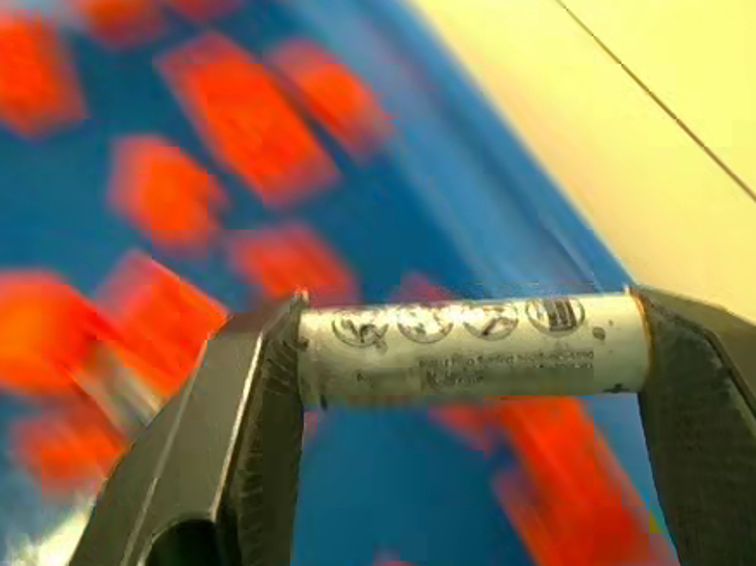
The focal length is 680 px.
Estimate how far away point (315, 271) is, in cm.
21.7
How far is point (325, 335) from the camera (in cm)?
9.2
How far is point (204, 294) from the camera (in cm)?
21.3
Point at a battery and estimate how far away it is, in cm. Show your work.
Position in the image: (463, 351)
Edge pixels: (299, 361), (648, 343)
Span in the image = √((648 - 299)² + (361 - 343)²) = 349 px
Real span ≈ 4.6 cm
Distance from the camera = focal length × real span / span in the image = 680 × 4.6 / 349 = 9.0 cm
